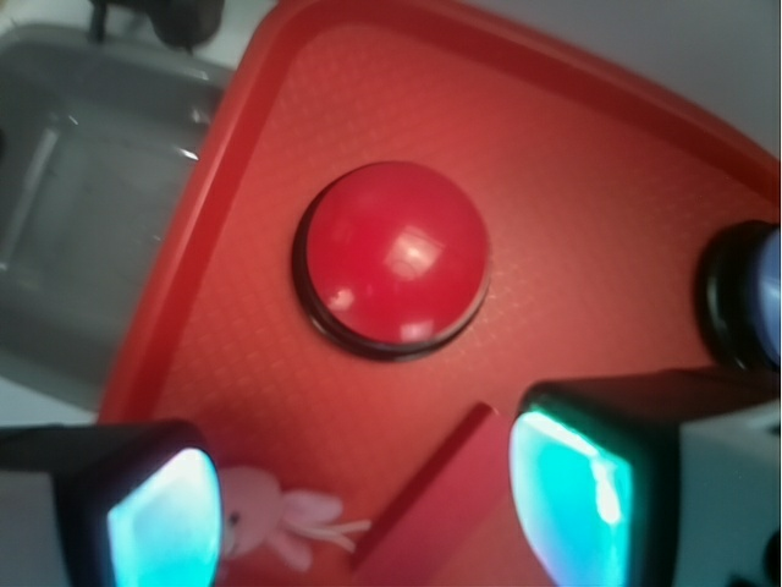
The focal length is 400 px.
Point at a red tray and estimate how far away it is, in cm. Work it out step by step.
Position in the image: (601, 180)
Edges: (356, 517), (548, 39)
Size in pixels = √((548 - 356)² + (517 - 39)²) = 515 px
True size ≈ 24.3 cm
Distance = focal length × true size / size in pixels = 400 × 24.3 / 515 = 18.9 cm
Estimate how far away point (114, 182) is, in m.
0.207
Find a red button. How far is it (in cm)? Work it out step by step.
Position in the image: (392, 251)
Edges: (391, 163), (391, 357)
Size in pixels = 357 - 163 = 194 px
True size ≈ 7.8 cm
Distance = focal length × true size / size in pixels = 400 × 7.8 / 194 = 16.1 cm
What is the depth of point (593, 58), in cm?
19.1
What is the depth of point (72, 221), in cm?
20.6
